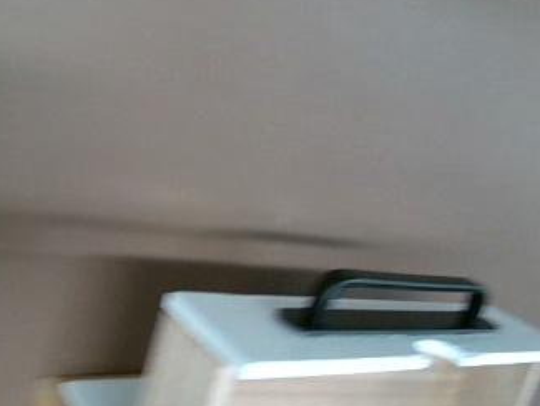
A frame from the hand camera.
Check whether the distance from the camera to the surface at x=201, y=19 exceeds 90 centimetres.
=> No
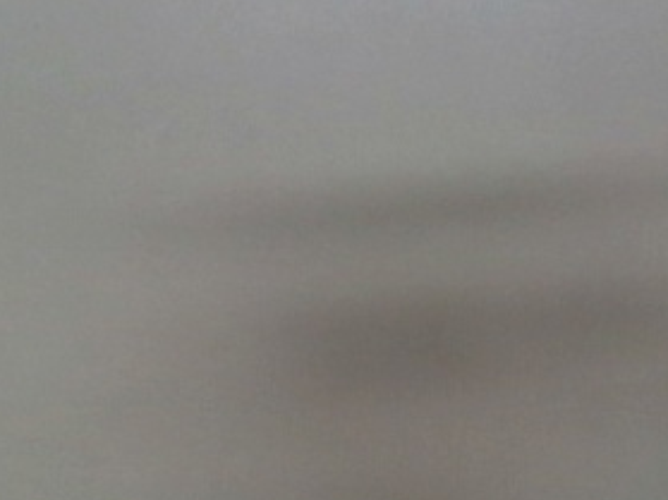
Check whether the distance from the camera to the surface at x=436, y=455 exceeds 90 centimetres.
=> No
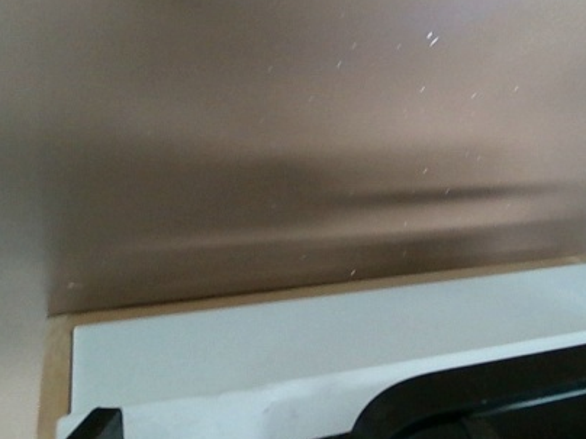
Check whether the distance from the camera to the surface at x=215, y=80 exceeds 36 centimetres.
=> No
